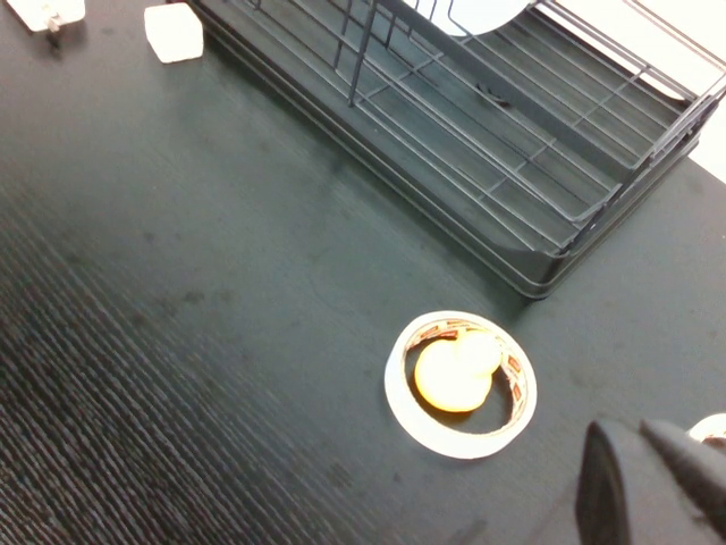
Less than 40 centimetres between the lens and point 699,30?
Nope.
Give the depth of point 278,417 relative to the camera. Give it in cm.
Maybe 39.7 centimetres.
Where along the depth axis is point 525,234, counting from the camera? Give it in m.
It's 0.501 metres away.
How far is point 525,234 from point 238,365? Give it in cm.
approx 22.9 centimetres
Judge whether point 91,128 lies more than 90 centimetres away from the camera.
Nope.
